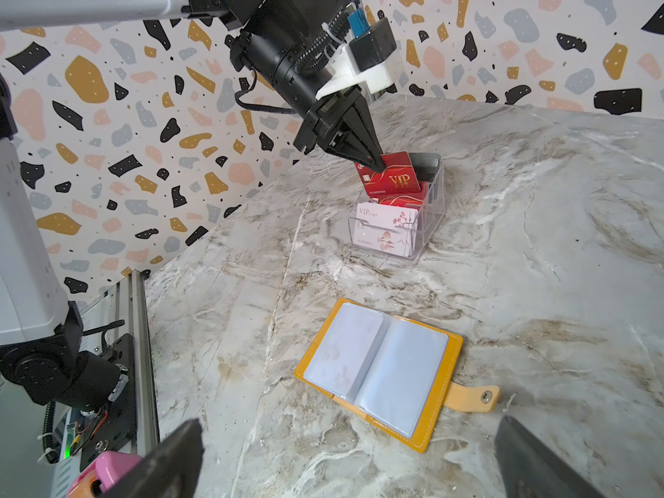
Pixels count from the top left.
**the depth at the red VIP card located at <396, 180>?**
Roughly 38.5 cm from the viewpoint.

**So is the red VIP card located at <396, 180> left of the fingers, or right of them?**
That's right.

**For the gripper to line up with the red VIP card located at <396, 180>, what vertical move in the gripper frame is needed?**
A correction of 0.3 cm up.

